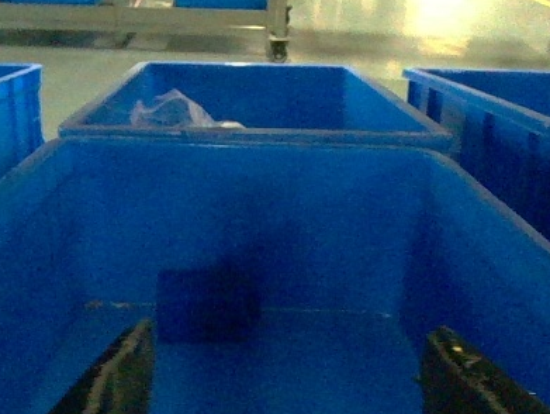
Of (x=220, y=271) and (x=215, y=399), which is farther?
(x=220, y=271)

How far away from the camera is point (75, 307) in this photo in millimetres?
478

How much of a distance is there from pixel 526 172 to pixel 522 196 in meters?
0.025

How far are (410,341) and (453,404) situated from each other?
0.397 m

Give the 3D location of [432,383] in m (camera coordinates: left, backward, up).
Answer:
(-0.026, -0.095, -0.029)

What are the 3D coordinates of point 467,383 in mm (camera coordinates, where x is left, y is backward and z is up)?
(-28, -83, -26)

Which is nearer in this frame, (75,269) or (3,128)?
(75,269)

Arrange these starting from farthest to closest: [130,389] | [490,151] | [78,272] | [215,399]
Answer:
[490,151] > [78,272] > [215,399] > [130,389]

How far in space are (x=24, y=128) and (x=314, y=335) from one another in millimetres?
588

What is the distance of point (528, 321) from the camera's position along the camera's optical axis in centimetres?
30.0

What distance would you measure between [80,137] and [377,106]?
384mm

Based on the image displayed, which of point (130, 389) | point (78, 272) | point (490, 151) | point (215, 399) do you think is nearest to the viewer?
point (130, 389)

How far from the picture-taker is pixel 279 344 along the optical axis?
1.521ft

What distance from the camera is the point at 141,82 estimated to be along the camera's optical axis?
82.8 cm

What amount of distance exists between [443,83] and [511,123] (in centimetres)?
19.6

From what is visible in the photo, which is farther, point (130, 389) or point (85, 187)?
point (85, 187)

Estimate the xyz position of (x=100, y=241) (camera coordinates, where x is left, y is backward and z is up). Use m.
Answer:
(0.152, -0.485, -0.030)

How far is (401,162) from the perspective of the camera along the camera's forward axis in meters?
0.470

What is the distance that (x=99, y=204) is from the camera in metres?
0.474

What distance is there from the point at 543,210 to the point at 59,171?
0.424 metres

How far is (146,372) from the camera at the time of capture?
97 millimetres

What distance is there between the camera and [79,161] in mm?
461

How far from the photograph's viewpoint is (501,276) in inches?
13.04
